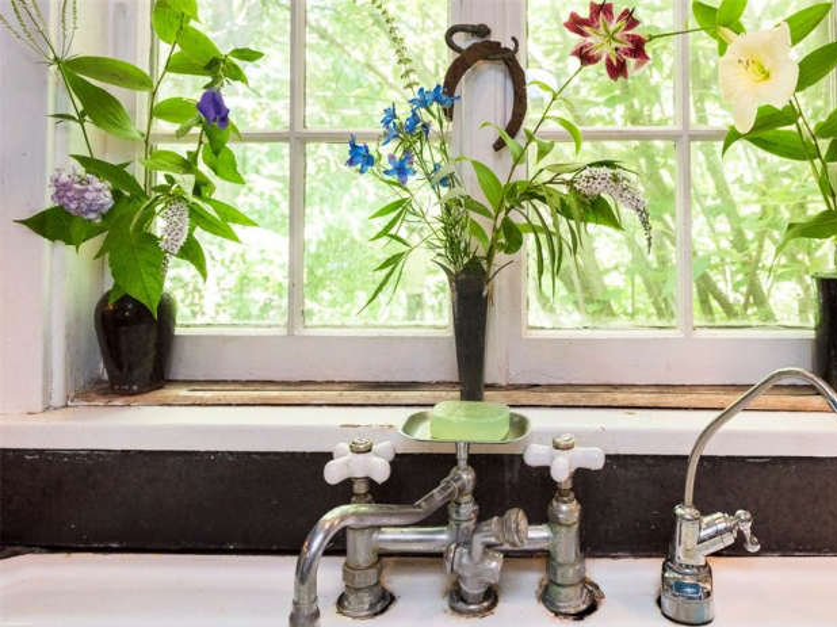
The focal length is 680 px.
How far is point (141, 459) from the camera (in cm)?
75.7
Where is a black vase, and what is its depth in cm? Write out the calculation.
Location: (470, 328)
Edges: (469, 266), (471, 401)
Span in pixels = sqrt((471 - 469)^2 + (401 - 266)^2) = 135 px
True span: about 15.7 cm
Depth = focal length * true span / span in pixels = 680 * 15.7 / 135 = 79.1 cm
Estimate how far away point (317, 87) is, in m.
0.93
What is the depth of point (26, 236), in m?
0.80
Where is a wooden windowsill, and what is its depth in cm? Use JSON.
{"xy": [496, 394], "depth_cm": 86.1}
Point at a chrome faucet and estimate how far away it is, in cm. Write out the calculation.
Location: (447, 541)
Edges: (301, 549), (577, 524)
Span in pixels = sqrt((577 - 301)^2 + (549 - 524)^2) = 277 px
True span: about 27.5 cm
Depth = focal length * true span / span in pixels = 680 * 27.5 / 277 = 67.5 cm
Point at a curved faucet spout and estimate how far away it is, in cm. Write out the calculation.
Location: (355, 519)
Edges: (290, 614), (457, 470)
Span in pixels = sqrt((457 - 290)^2 + (614 - 470)^2) = 221 px
True span: about 20.0 cm
Depth = focal length * true span / span in pixels = 680 * 20.0 / 221 = 61.5 cm
